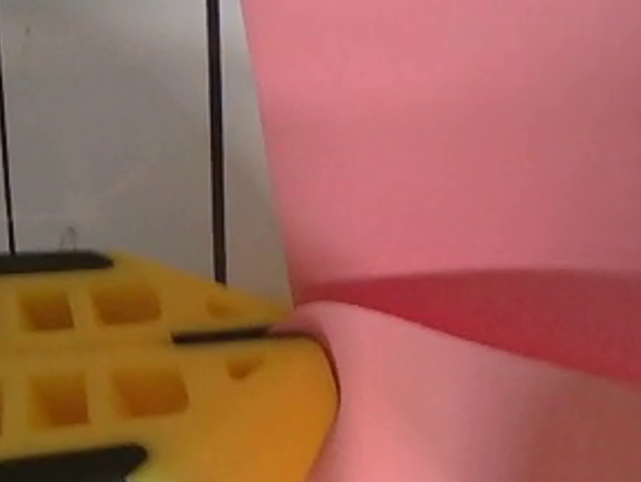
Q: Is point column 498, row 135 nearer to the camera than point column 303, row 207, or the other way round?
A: point column 498, row 135
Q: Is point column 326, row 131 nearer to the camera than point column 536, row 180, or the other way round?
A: point column 536, row 180
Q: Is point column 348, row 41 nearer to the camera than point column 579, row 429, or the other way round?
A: point column 579, row 429
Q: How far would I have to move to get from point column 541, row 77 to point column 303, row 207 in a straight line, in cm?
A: about 4.7 centimeters
